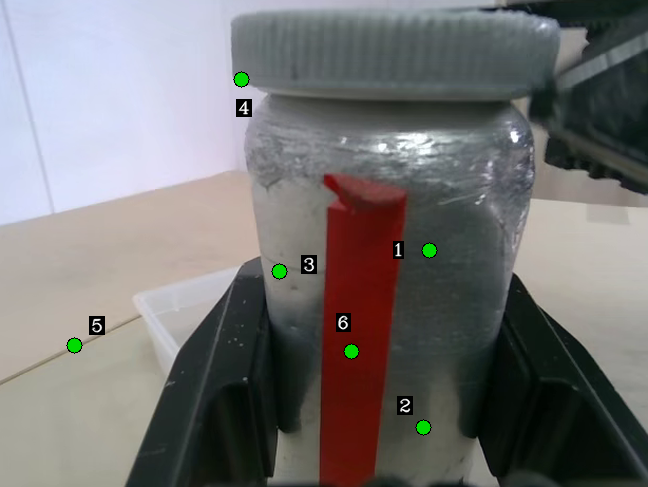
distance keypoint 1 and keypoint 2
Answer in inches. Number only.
1.2

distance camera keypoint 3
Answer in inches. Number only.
2.5

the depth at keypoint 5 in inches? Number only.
10.6

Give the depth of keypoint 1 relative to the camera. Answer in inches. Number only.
2.2

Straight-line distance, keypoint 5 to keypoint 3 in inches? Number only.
10.5

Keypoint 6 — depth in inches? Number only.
2.4

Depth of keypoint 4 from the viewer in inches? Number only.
2.4

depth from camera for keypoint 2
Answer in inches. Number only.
2.7

